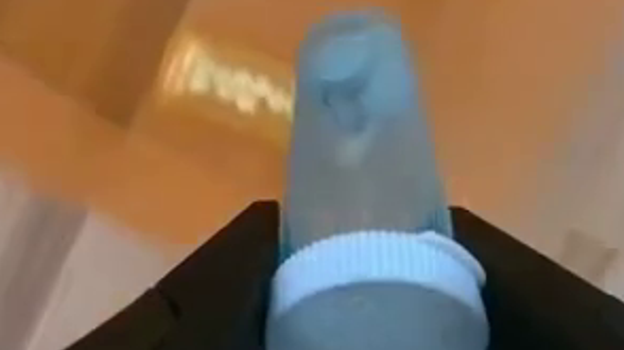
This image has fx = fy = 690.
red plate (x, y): not in this picture
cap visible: yes
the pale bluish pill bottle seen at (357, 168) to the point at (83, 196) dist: 14 centimetres
